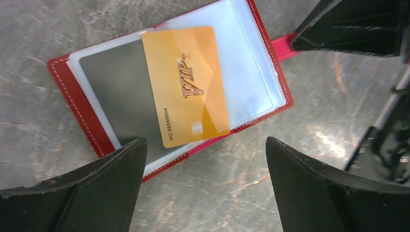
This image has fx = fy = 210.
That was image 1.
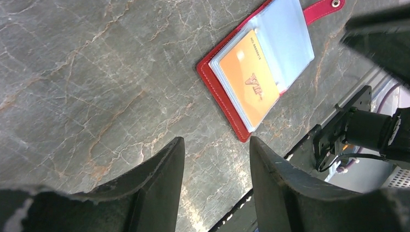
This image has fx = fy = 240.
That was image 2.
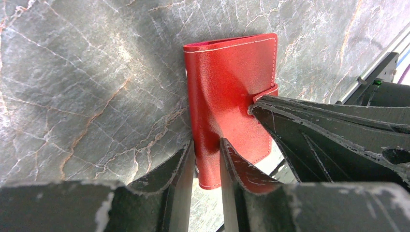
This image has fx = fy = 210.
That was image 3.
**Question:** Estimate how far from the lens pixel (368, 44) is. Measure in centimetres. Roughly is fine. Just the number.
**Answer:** 29

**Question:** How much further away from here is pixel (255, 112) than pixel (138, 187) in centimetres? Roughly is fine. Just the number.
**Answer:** 8

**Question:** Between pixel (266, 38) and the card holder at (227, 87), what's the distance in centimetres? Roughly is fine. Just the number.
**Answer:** 5

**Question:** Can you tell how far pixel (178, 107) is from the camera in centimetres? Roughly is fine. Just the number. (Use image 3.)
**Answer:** 14

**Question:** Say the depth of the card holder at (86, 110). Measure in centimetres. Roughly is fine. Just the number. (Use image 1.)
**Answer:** 14

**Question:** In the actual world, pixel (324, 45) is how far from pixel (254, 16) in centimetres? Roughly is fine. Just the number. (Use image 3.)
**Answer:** 11

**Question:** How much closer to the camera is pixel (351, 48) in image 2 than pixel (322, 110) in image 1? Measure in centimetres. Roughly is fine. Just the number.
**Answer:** 3

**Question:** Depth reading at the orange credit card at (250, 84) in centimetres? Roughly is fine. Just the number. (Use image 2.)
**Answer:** 23

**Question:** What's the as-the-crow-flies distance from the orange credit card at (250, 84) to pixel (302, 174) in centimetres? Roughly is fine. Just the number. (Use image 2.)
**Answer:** 16

